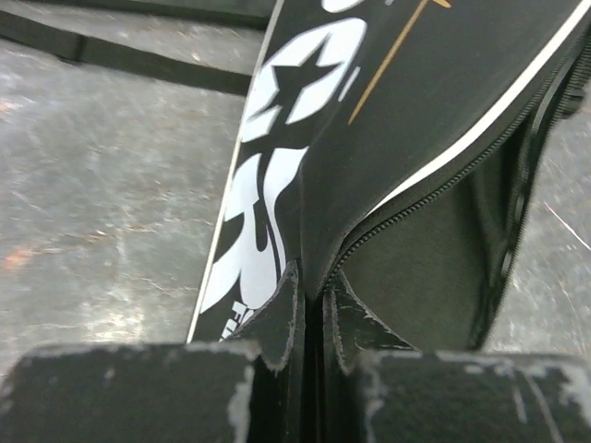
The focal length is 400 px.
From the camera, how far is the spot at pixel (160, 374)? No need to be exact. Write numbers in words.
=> three centimetres
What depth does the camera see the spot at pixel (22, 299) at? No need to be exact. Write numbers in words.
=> twenty-six centimetres
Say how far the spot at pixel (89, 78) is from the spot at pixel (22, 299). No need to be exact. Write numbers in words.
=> sixteen centimetres
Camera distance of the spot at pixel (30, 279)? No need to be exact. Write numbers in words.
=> twenty-seven centimetres
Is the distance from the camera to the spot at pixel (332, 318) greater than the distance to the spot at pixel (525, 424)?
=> yes
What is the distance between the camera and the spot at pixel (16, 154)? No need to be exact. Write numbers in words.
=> twenty-eight centimetres
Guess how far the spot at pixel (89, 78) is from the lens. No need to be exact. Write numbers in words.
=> thirty centimetres
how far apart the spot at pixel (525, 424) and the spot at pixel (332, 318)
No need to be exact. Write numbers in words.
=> six centimetres
